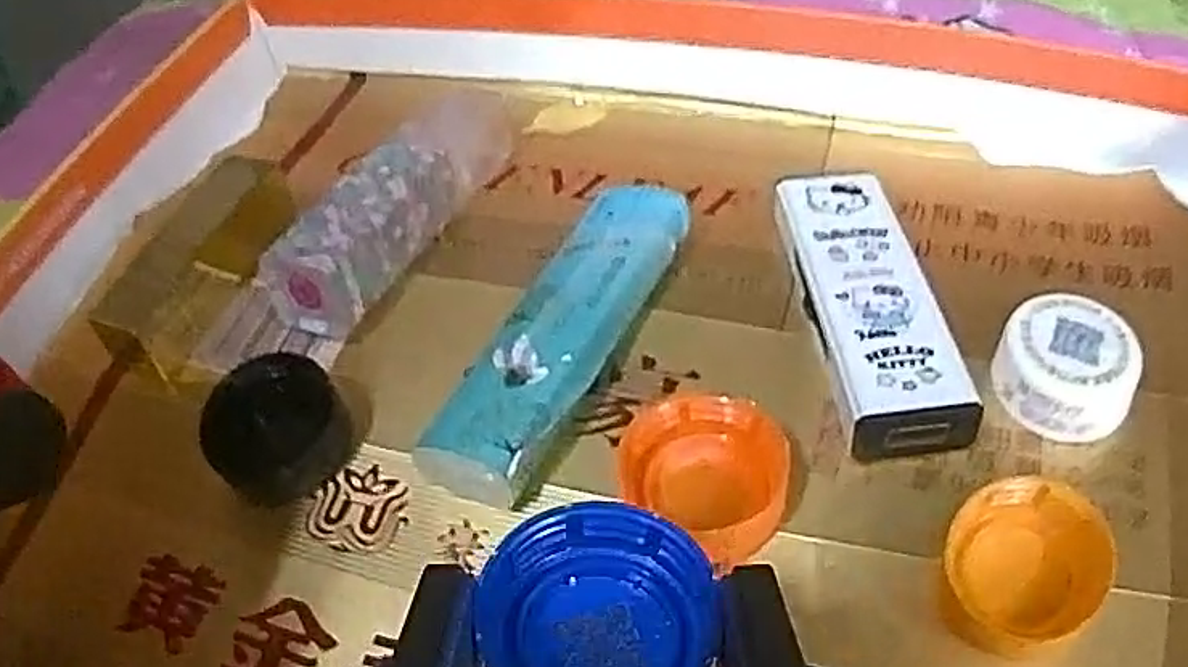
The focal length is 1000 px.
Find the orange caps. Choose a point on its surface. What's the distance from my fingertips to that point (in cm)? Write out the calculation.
Where the fingertips would meet: pixel (613, 612), depth ≈ 12.9 cm
Orange caps: pixel (706, 463), depth ≈ 17.8 cm
Forward = object depth - fingertip depth = 17.8 - 12.9 = 4.9 cm
Right of the fingertips ≈ 1.7 cm
Down from the fingertips ≈ -1.4 cm
Distance = √(forward² + right² + down²) = √(4.9² + 1.7² + (-1.4)²) = 5.4 cm
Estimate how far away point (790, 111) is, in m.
0.264
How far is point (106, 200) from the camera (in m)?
0.249
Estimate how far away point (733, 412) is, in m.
0.178
